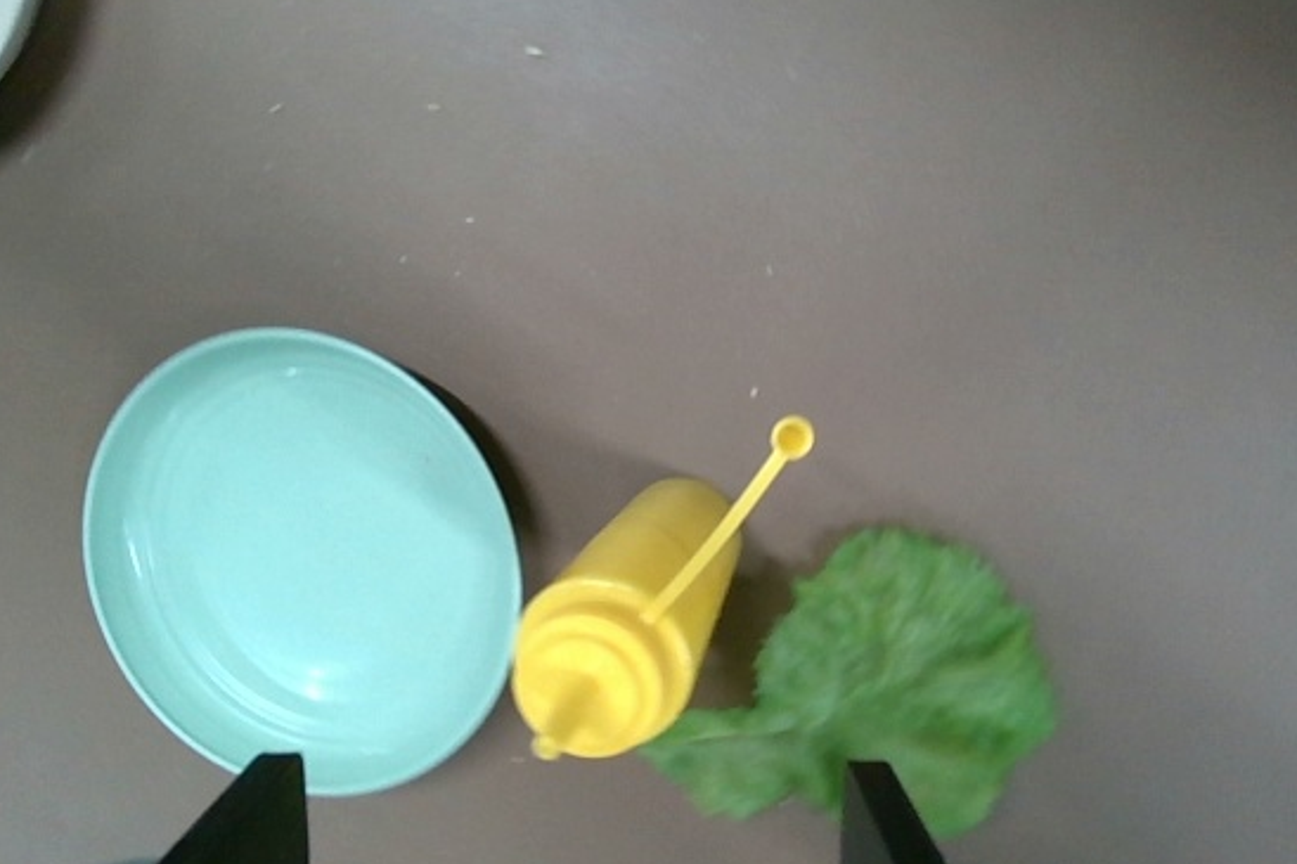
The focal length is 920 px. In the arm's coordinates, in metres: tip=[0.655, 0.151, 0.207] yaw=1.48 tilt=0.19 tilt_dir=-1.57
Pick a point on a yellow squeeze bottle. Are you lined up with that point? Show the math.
Yellow squeeze bottle: pixel (614, 637)
Where the gripper would land: (639, 667)
Offset right in the image ≈ -0.007 m
Offset up in the image ≈ 0.006 m
Image right, in the arm's axes = (cos(yaw), sin(yaw)) = (cos(1.48), sin(1.48)) = (0.091, 0.996)
Image up, in the arm's axes = (-sin(yaw), cos(yaw)) = (-0.996, 0.091)
Move = offset right · image right + offset up · image up = -0.007 · (0.091, 0.996) + 0.006 · (-0.996, 0.091) = (-0.007, -0.006) m
Target = tip + move = (0.655, 0.151) + (-0.007, -0.006) = (0.648, 0.145) m
Length of the move = √((-0.007)² + (-0.006)²) = 0.009 m
Lined up (within 0.02 m)? 0.009 < 0.02, so yes
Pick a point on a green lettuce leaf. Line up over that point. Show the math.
Green lettuce leaf: pixel (902, 661)
Where the gripper would land: (639, 667)
Offset right in the image ≈ 0.075 m
Offset up in the image ≈ -0.046 m
Image right, in the arm's axes = (cos(yaw), sin(yaw)) = (cos(1.48), sin(1.48)) = (0.091, 0.996)
Image up, in the arm's axes = (-sin(yaw), cos(yaw)) = (-0.996, 0.091)
Move = offset right · image right + offset up · image up = 0.075 · (0.091, 0.996) + (-0.046) · (-0.996, 0.091) = (0.053, 0.071) m
Target = tip + move = (0.655, 0.151) + (0.053, 0.071) = (0.708, 0.222) m
Length of the move = √(0.053² + 0.071²) = 0.089 m
Lined up before moving (within 0.02 m)? 0.089 ≥ 0.02, so no
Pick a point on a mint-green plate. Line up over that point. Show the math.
Mint-green plate: pixel (301, 571)
Where the gripper would land: (639, 667)
Offset right in the image ≈ -0.175 m
Offset up in the image ≈ -0.022 m (as if seen from straight overhead; perspective puts the point's pixel above the landing spot)
Image right, in the arm's axes = (cos(yaw), sin(yaw)) = (cos(1.48), sin(1.48)) = (0.091, 0.996)
Image up, in the arm's axes = (-sin(yaw), cos(yaw)) = (-0.996, 0.091)
Move = offset right · image right + offset up · image up = -0.175 · (0.091, 0.996) + (-0.022) · (-0.996, 0.091) = (0.006, -0.176) m
Target = tip + move = (0.655, 0.151) + (0.006, -0.176) = (0.661, -0.025) m
Length of the move = √(0.006² + (-0.176)²) = 0.176 m
Lined up before moving (within 0.02 m)? 0.176 ≥ 0.02, so no
